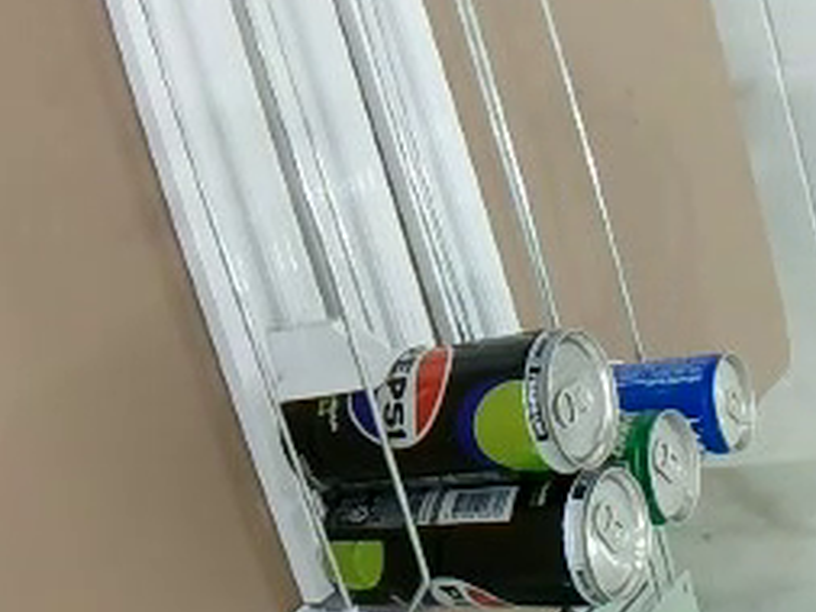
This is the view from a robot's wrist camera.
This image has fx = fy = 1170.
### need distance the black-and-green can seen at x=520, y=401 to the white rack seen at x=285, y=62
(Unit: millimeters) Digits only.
217

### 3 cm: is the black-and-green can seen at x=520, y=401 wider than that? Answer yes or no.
Yes

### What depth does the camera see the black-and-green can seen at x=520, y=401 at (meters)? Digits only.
0.42

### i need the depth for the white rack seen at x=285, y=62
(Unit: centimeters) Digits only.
52

